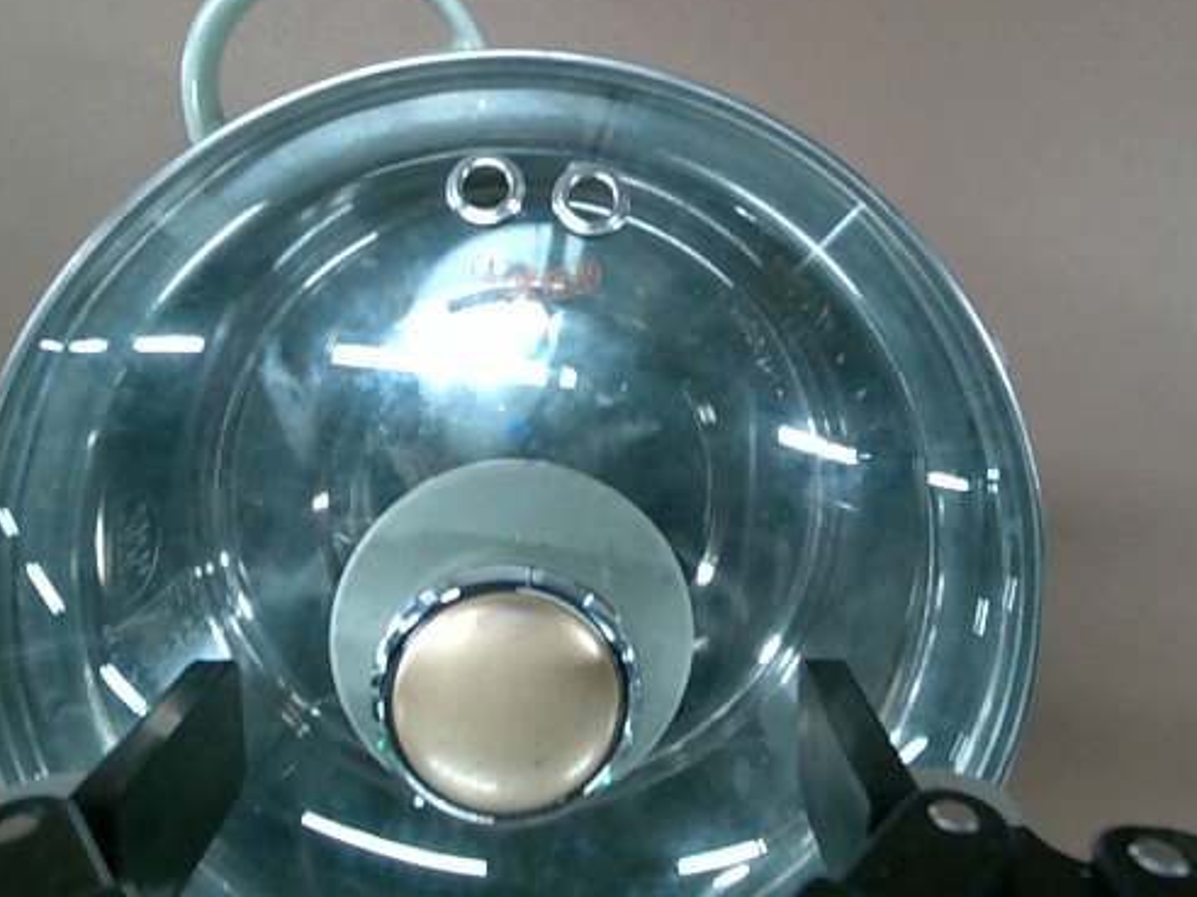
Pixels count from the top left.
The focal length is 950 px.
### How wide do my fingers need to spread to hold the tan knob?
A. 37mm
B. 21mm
A

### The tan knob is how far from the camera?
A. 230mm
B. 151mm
B

